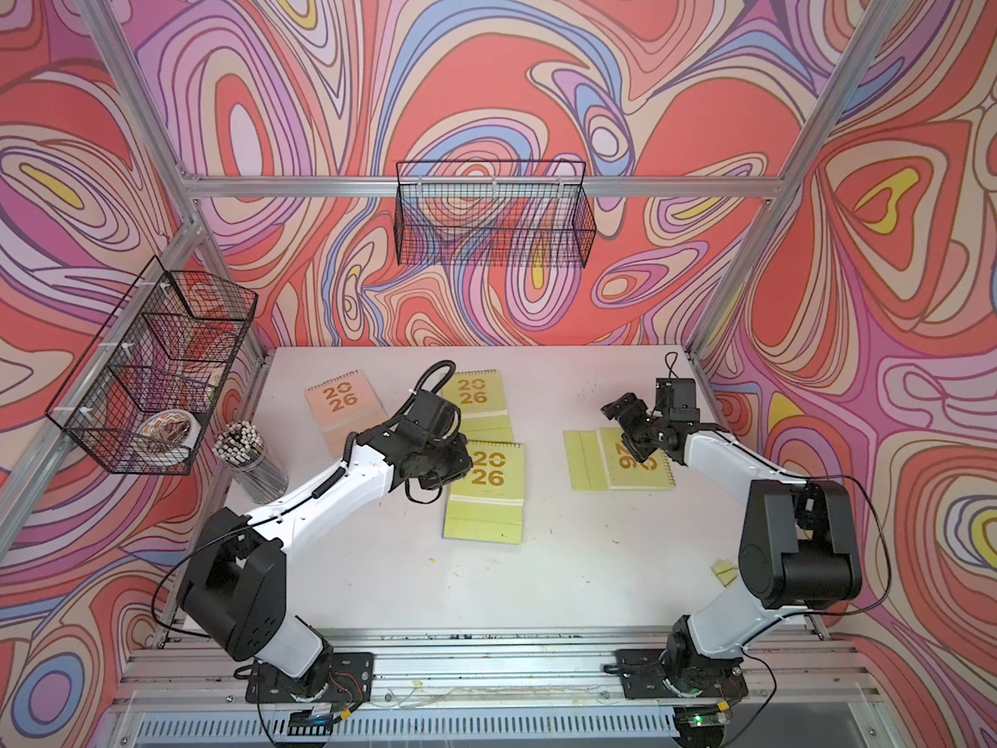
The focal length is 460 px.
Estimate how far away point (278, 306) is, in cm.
115.7
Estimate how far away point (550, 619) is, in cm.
80.8
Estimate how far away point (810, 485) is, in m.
0.504
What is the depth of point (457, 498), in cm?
92.6
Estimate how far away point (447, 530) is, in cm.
89.7
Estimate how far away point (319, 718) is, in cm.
71.6
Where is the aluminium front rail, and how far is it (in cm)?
(432, 689), 74.2 cm
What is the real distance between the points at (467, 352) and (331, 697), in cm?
83.1
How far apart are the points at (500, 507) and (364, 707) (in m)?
0.405
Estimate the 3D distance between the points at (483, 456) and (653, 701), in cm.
50.3
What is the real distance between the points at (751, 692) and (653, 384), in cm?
66.0
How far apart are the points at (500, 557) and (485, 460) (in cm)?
19.5
